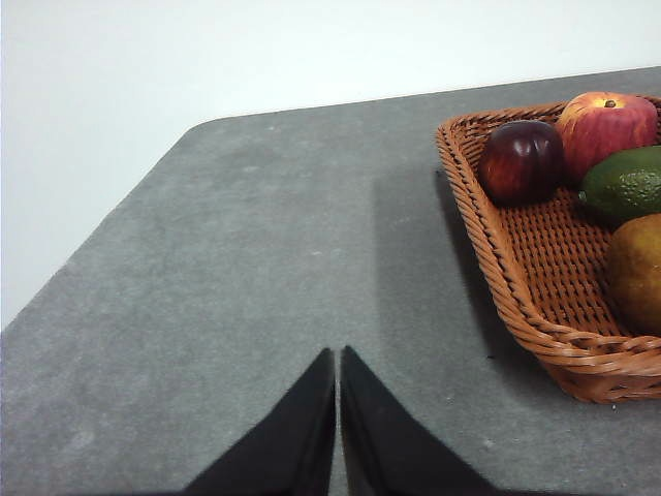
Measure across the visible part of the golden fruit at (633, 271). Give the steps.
True size ≈ 5.8 cm
Opposite edges: (633, 219), (633, 328)
Size in pixels = 328 - 219 = 109 px
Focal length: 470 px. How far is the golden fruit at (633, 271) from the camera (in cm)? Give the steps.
Distance = focal length · true size / size in pixels = 470 · 5.8 / 109 = 25.0 cm
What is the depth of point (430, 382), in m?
0.255
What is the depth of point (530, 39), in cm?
65.0
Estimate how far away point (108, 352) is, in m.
0.309
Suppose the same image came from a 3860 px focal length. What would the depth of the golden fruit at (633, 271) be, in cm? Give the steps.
Distance = focal length · true size / size in pixels = 3860 · 5.8 / 109 = 205.4 cm
